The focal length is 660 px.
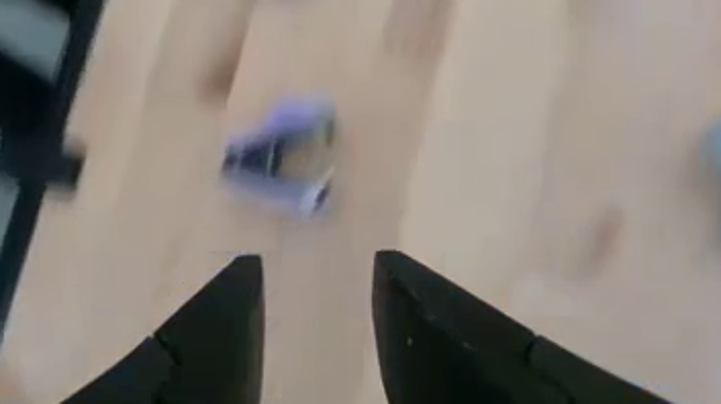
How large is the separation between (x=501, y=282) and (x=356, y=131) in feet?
0.279

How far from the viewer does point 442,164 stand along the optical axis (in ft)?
0.900

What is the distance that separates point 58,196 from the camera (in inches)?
12.70

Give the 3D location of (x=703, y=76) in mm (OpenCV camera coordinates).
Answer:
(121, -46, 256)

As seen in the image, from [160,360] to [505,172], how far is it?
21.7 centimetres

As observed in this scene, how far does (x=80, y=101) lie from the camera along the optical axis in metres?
0.333

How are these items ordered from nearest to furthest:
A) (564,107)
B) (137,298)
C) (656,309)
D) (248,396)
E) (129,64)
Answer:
(248,396)
(656,309)
(564,107)
(137,298)
(129,64)

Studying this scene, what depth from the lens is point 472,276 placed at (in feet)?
0.865

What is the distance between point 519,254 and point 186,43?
0.608ft

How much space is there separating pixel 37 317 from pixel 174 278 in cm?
8.2

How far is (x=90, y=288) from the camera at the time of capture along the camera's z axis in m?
0.309

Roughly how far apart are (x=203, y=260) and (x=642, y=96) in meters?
0.189

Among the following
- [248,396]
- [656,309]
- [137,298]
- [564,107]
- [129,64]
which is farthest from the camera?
[129,64]

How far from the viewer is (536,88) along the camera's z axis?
0.270 meters

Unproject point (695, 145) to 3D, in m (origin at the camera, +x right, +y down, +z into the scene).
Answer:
(0.116, -0.020, 0.252)

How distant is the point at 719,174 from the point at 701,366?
6.5cm

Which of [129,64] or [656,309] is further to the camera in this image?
[129,64]

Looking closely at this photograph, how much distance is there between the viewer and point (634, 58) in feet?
0.862

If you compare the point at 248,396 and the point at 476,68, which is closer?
the point at 248,396

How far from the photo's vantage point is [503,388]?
67 millimetres

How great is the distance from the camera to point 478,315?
8.4 centimetres

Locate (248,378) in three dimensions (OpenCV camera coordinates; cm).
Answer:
(-1.4, 2.1, 7.9)

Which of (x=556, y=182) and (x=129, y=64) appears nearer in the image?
(x=556, y=182)
